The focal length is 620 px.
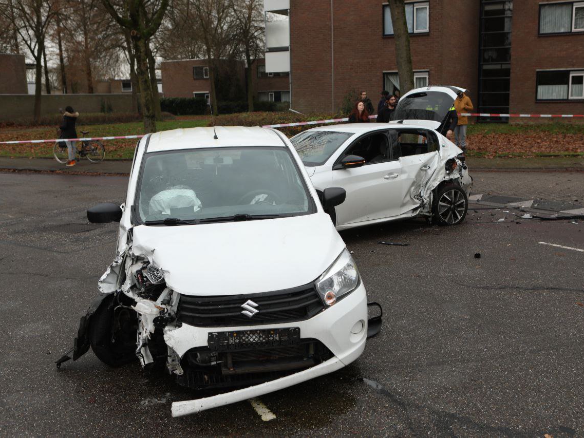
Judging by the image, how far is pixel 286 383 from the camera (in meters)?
3.80

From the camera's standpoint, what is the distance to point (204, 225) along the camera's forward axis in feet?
15.2

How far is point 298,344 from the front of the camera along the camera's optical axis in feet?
12.6

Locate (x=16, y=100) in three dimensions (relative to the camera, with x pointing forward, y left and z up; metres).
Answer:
(42.53, 18.78, 8.08)

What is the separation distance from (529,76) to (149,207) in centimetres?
2900

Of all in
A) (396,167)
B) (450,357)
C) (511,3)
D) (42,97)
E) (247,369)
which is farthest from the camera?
(42,97)

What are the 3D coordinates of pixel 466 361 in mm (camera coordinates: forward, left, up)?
(4653, -1319, -1074)

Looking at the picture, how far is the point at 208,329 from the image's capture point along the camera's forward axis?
374 centimetres

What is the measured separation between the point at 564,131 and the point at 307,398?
80.1 ft

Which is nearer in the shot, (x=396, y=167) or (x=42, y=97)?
(x=396, y=167)

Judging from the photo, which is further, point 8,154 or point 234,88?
point 234,88

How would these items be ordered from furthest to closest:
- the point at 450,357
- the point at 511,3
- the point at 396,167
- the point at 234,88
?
the point at 234,88
the point at 511,3
the point at 396,167
the point at 450,357

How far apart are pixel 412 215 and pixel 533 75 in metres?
24.0

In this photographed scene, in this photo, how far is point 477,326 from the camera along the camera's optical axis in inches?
211

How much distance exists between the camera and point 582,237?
28.4 feet

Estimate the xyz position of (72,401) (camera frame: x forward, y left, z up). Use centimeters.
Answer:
(416, 146, -122)

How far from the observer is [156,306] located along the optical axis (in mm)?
3912

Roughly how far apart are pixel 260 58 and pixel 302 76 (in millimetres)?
23432

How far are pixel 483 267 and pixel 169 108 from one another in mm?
50761

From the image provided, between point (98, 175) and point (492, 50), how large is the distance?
73.7ft

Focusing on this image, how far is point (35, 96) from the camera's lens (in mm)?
42067

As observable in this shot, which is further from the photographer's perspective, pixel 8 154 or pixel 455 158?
pixel 8 154

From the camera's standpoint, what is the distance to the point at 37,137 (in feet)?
100
